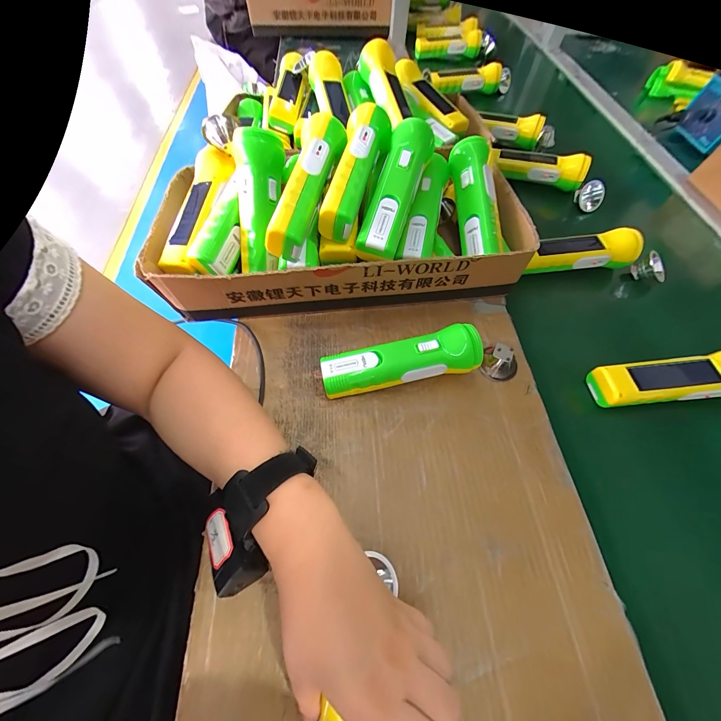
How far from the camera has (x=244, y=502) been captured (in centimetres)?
20.4

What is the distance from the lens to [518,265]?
347 mm

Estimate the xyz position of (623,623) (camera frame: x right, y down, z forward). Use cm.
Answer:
(20.4, 20.3, 23.6)

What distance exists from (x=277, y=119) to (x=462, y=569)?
0.638 metres

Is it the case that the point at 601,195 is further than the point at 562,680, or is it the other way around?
the point at 601,195

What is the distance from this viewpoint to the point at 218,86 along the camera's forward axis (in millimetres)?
1145

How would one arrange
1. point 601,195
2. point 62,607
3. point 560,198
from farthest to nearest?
point 560,198 → point 601,195 → point 62,607

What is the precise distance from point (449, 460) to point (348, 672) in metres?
0.179

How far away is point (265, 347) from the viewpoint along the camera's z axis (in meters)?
0.355

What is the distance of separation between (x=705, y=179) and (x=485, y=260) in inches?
20.88

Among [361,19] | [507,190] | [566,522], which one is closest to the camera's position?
[566,522]

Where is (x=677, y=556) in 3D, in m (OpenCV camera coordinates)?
(0.365, 0.226, 0.351)

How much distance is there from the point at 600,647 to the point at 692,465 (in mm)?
259

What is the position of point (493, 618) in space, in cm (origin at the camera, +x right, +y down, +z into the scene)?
(10.4, 20.2, 23.8)

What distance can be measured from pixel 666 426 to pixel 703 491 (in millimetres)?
85

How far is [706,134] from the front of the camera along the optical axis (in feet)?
1.934

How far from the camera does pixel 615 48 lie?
86.5cm

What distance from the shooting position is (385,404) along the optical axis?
1.070 ft

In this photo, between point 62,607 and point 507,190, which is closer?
point 62,607

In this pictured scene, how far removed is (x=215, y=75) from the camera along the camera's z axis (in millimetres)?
1141

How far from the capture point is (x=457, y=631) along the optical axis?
0.235 metres

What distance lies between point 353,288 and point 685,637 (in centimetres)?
51.9
